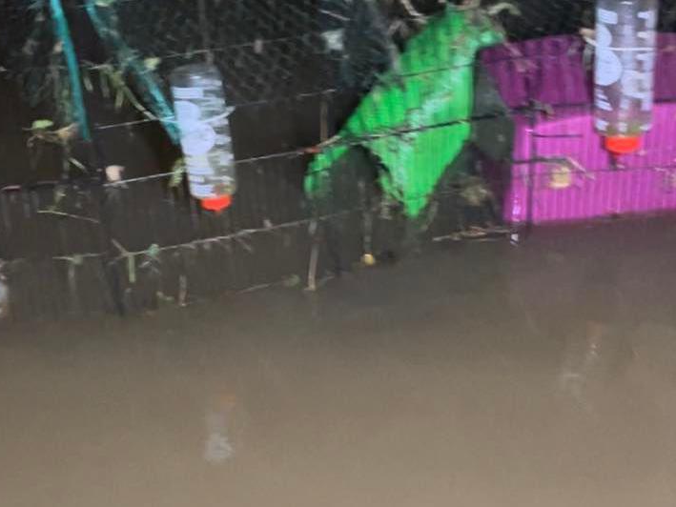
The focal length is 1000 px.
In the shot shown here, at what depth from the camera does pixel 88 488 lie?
118cm

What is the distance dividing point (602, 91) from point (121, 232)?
0.72m

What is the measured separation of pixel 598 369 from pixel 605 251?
0.29 meters

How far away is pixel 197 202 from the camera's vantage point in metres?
1.44

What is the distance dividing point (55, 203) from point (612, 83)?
2.65 feet

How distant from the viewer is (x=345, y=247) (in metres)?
1.53

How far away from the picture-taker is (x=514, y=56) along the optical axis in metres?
1.49

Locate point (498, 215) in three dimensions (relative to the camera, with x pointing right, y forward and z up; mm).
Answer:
(253, 1578, 59)

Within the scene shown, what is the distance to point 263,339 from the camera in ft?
4.64

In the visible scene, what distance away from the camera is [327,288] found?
1.51 metres

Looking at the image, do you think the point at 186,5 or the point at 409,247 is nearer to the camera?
the point at 186,5

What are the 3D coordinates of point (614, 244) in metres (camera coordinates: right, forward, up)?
(0.43, 1.57, 0.01)

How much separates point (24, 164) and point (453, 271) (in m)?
0.65

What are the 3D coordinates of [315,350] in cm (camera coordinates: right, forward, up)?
(-3, 139, -13)

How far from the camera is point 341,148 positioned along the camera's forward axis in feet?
4.83

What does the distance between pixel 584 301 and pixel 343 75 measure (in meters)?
0.48

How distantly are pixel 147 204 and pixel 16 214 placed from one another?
0.60 ft

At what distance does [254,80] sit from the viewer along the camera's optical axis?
1396mm

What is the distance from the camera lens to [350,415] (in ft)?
4.17
